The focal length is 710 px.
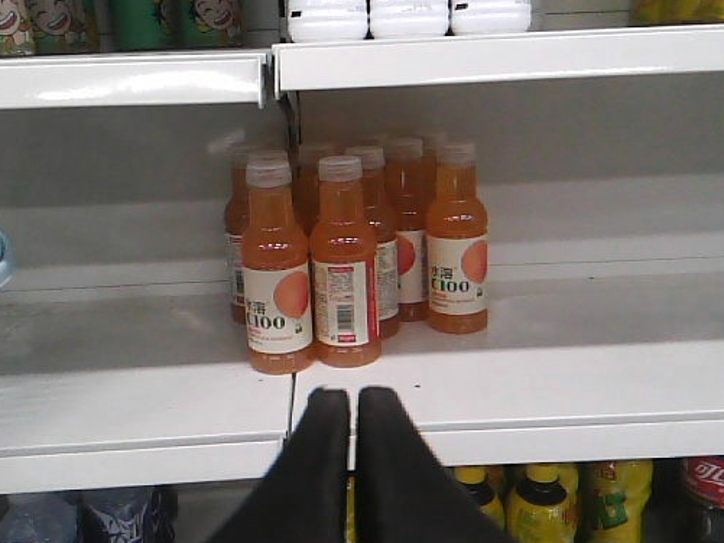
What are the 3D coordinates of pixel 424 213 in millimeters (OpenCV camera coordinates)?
(66, -62, 761)

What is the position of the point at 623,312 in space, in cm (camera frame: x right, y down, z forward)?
(28.5, 4.5, 79.0)

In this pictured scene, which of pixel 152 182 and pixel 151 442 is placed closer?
pixel 151 442

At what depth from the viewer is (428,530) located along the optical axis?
0.249 ft

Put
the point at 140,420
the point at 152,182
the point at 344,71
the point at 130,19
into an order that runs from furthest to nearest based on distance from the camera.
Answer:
1. the point at 152,182
2. the point at 130,19
3. the point at 140,420
4. the point at 344,71

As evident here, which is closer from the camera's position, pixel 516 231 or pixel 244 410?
pixel 244 410

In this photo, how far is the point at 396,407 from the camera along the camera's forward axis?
0.106m

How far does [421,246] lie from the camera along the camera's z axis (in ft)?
2.474

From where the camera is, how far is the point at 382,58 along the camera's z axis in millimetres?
472

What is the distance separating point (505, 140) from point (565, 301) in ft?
0.662

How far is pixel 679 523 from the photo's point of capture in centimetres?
82.3

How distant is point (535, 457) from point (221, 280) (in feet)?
1.498

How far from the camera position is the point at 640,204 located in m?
0.883

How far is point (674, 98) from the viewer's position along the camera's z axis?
843 millimetres

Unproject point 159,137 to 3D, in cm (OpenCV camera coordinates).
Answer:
(-23.7, -15.6, 83.1)

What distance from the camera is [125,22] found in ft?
2.421

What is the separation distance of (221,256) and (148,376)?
0.768 ft

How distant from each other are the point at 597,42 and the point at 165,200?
550mm

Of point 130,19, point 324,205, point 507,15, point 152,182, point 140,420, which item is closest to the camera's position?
point 507,15

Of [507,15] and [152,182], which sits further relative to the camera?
[152,182]

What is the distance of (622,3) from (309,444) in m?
0.833

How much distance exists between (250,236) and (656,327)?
0.429m

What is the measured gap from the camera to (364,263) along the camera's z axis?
654 mm
